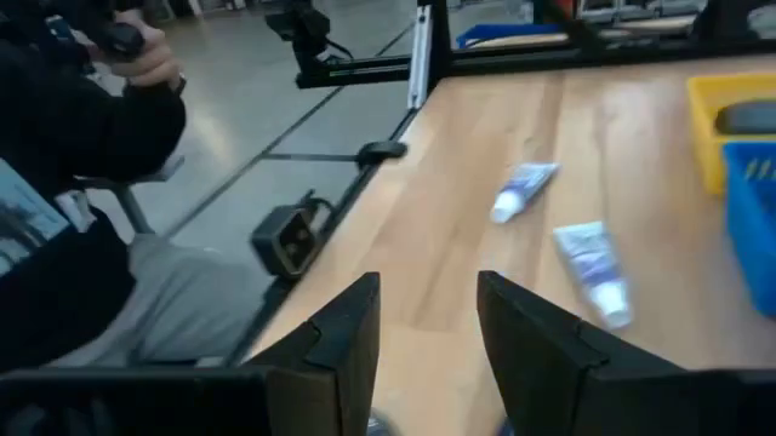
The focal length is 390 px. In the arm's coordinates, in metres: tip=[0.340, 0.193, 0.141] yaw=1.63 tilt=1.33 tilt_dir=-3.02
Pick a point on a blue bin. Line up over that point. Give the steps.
Blue bin: at (749, 156)
Spot straight below the gripper: below the image
Offset right in the image ≈ 0.214 m
Offset up in the image ≈ 0.157 m
Image right, in the arm's axes = (cos(yaw), sin(yaw)) = (cos(1.63), sin(1.63)) = (-0.059, 0.998)
Image up, in the arm's axes = (-sin(yaw), cos(yaw)) = (-0.998, -0.059)
Move = offset right × image right + offset up × image up = 0.214 × (-0.059, 0.998) + 0.157 × (-0.998, -0.059) = (-0.169, 0.204) m
New position = tip + move = (0.340, 0.193) + (-0.169, 0.204) = (0.171, 0.397) m
Length of the move = √((-0.169)² + 0.204²) = 0.265 m
Lined up before the move (within 0.02 m)? 0.265 ≥ 0.02, so no
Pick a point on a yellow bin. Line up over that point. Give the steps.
Yellow bin: at (718, 91)
Spot straight below the gripper: below the image
Offset right in the image ≈ 0.254 m
Offset up in the image ≈ 0.253 m
Image right, in the arm's axes = (cos(yaw), sin(yaw)) = (cos(1.63), sin(1.63)) = (-0.059, 0.998)
Image up, in the arm's axes = (-sin(yaw), cos(yaw)) = (-0.998, -0.059)
Move = offset right × image right + offset up × image up = 0.254 × (-0.059, 0.998) + 0.253 × (-0.998, -0.059) = (-0.267, 0.239) m
New position = tip + move = (0.340, 0.193) + (-0.267, 0.239) = (0.073, 0.432) m
Length of the move = √((-0.267)² + 0.239²) = 0.358 m
Lined up before the move (within 0.02 m)? 0.358 ≥ 0.02, so no
